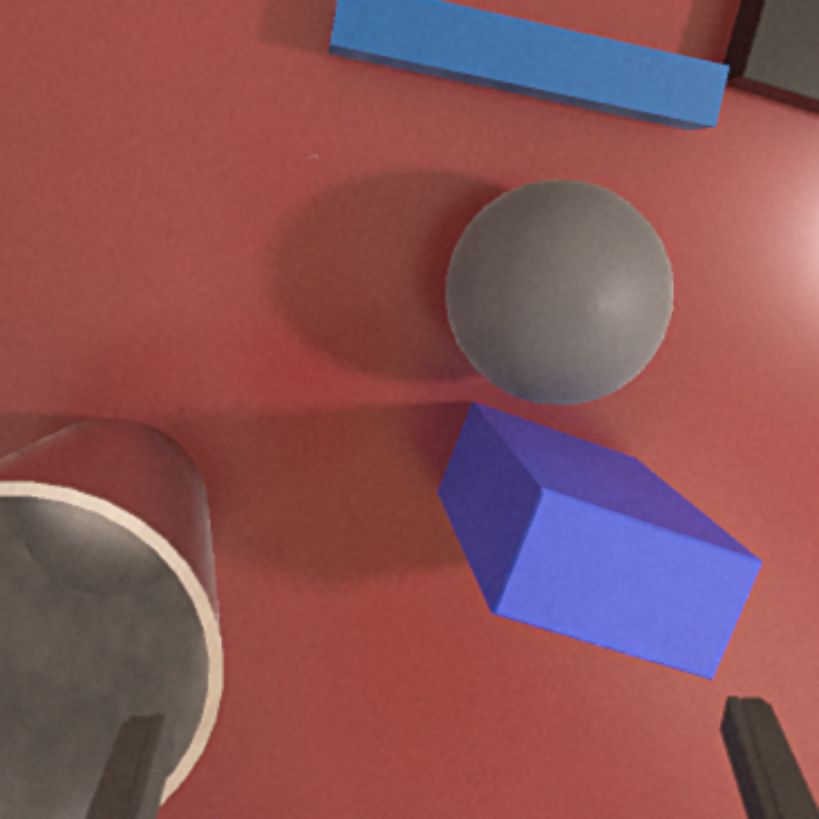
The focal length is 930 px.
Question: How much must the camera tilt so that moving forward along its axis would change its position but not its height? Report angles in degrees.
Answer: 75°.

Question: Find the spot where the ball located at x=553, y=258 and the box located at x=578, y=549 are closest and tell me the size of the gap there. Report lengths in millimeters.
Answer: 11 millimetres.

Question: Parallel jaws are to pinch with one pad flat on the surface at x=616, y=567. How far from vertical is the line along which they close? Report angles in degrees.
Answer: 0°.

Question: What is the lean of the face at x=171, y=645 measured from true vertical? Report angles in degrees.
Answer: 7°.

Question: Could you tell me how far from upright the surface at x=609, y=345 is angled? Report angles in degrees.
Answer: 67°.

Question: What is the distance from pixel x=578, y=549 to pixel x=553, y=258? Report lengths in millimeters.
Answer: 74 millimetres.

